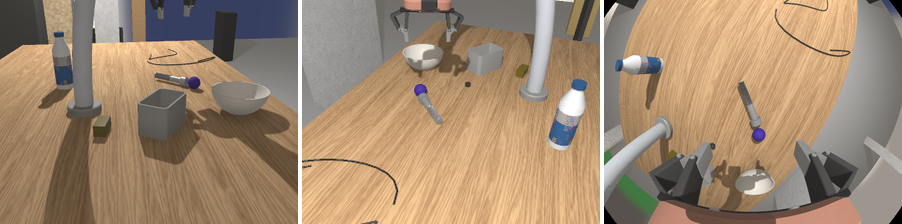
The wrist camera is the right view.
(1) In the wrist camera, up or down from the end effector centerline, how far is the block near (x=672, y=154), in mm?
Solution: 194 down
(2) quick check: the bottle near (x=642, y=65) left or right of the tool tip
Solution: left
(3) Horizontal alignment with the ball near (x=758, y=134) requires moving which way, left or right?
Solution: right
